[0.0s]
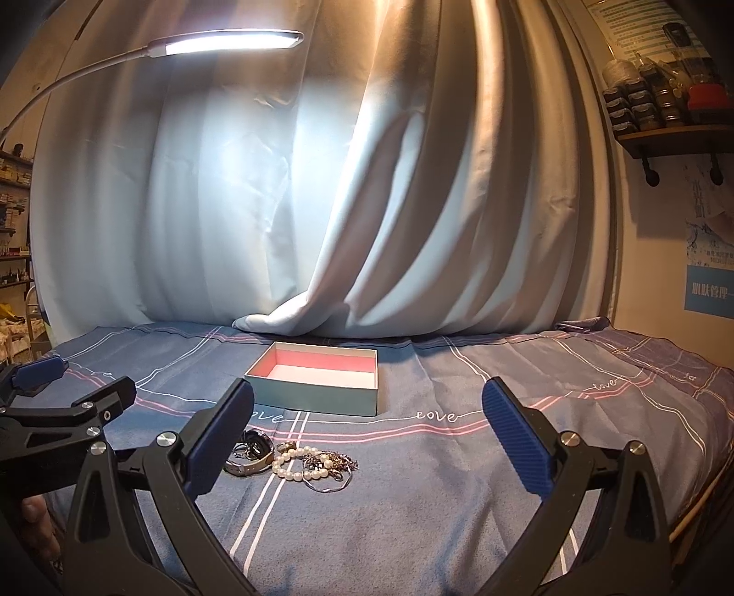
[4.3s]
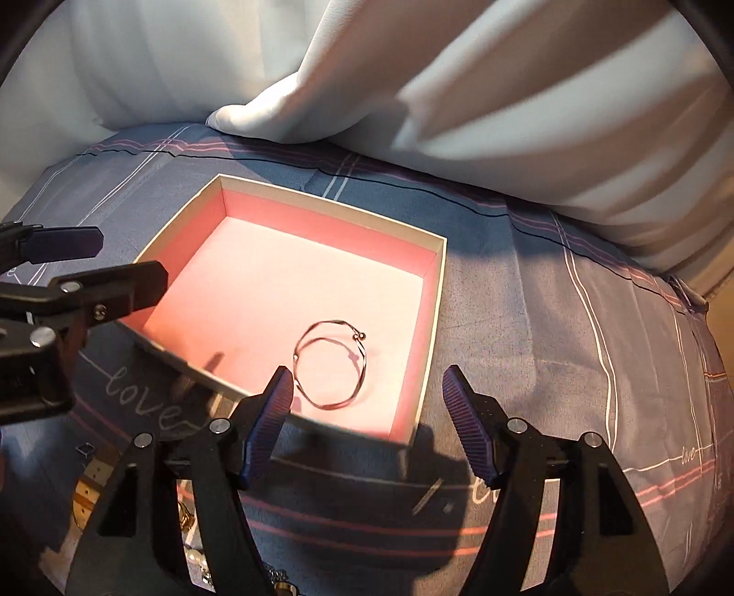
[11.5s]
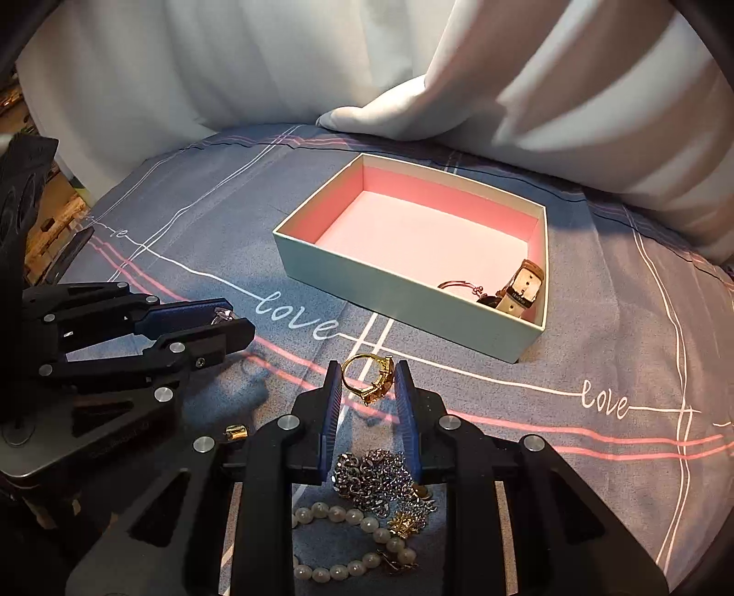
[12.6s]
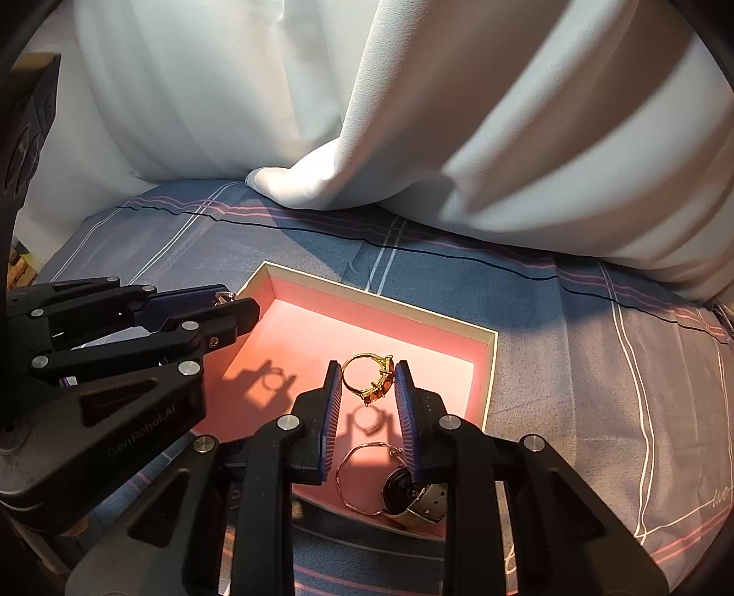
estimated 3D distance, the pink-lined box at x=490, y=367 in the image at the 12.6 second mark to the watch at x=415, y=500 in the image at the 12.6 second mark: 0.101 metres
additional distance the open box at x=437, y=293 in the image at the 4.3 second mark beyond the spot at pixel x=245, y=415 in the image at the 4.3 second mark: 0.090 metres
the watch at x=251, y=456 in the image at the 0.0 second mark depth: 0.258 metres
